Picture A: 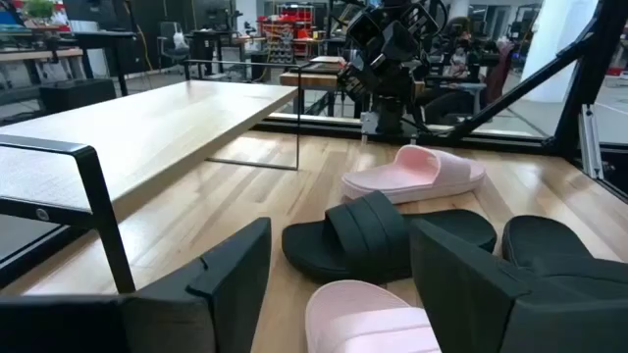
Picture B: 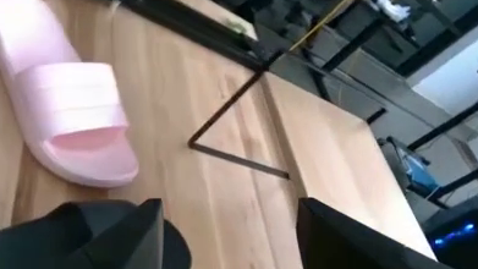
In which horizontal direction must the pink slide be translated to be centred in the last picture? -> Right
